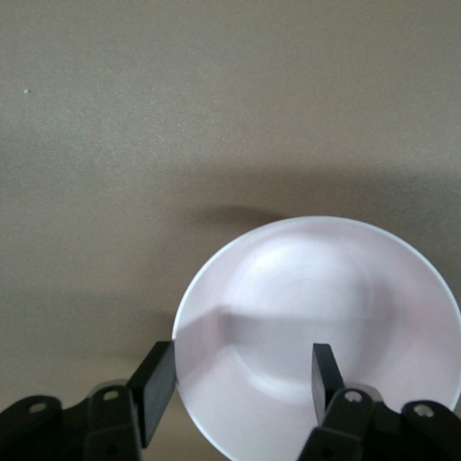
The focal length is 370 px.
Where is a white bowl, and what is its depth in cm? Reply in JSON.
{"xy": [299, 282], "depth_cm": 18.8}
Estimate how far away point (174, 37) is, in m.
0.17
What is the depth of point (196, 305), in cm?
16.7
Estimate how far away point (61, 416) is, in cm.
10.9
